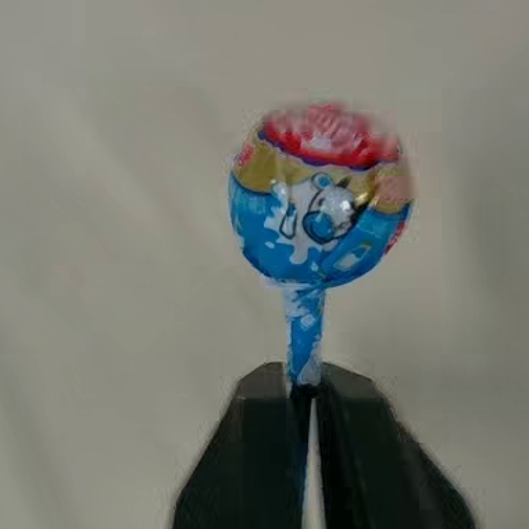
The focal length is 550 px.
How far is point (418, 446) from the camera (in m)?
0.076
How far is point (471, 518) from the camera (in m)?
0.066
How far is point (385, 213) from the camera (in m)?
0.082
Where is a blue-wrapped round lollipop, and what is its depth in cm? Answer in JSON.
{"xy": [321, 182], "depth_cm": 8.1}
